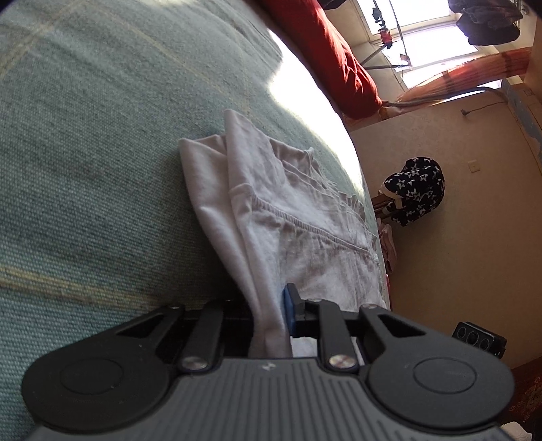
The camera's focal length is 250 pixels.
Need the camera-distance difference: the spot at column 360, row 188 minus the spot at column 194, row 80.
Answer: 51.3 centimetres
Need the camera-distance difference: the spot at column 140, row 222 minus the spot at column 243, row 366.
Answer: 3.0 centimetres
Need the camera-distance difference: the spot at column 425, row 243 minus the spot at column 320, row 128.
Answer: 108.4 centimetres
How far does the spot at column 364, row 53 lie from the point of view of this shot?
Answer: 206.8 centimetres
Next, the distance between the spot at column 320, row 128 and the spot at column 140, row 222.
Answer: 39.2 centimetres
